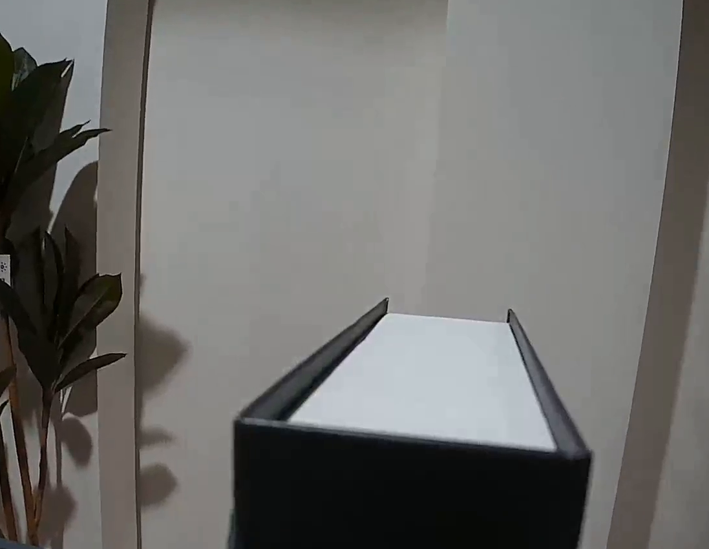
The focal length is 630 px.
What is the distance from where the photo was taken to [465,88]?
1378mm

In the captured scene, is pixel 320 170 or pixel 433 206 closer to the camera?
pixel 433 206

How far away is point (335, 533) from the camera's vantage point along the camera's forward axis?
0.086m

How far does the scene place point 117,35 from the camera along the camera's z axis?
1580mm

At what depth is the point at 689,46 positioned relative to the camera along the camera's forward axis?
1.464 meters

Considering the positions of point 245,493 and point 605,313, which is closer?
point 245,493

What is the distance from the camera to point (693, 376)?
1.470 meters

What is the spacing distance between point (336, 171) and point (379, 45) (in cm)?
32.0

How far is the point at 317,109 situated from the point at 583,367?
0.901m

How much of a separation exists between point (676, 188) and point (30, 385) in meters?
1.666

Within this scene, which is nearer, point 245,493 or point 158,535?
point 245,493

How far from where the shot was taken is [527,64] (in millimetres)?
1352

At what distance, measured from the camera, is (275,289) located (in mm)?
1672

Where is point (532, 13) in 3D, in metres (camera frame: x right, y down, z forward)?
(0.368, -0.555, 1.347)

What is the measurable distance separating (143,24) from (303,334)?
2.964 ft

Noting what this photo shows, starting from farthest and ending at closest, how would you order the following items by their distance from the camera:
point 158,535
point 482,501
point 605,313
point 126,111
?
1. point 158,535
2. point 126,111
3. point 605,313
4. point 482,501

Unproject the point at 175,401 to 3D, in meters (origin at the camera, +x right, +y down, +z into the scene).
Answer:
(-0.506, 0.345, 1.745)

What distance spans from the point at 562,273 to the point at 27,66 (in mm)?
1333

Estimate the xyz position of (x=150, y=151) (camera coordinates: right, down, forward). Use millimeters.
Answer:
(-541, -333, 1731)

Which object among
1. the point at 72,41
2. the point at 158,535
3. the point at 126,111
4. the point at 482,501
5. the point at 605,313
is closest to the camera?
the point at 482,501

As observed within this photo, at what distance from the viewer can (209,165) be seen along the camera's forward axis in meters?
1.699

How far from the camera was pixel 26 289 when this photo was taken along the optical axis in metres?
1.483

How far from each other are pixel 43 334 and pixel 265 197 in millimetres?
637
